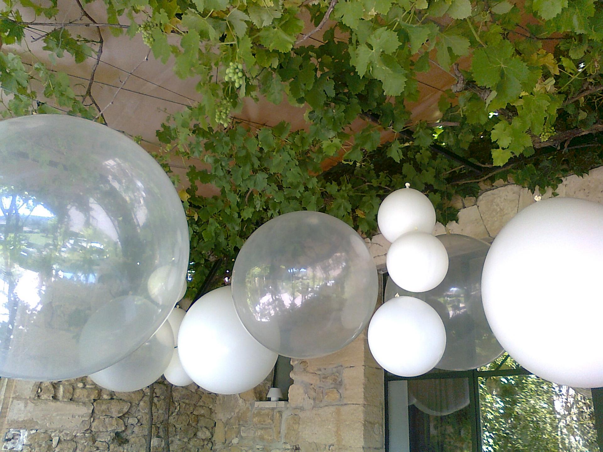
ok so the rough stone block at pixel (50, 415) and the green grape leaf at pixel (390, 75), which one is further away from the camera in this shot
The rough stone block
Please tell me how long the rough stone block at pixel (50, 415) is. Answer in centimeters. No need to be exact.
58 cm
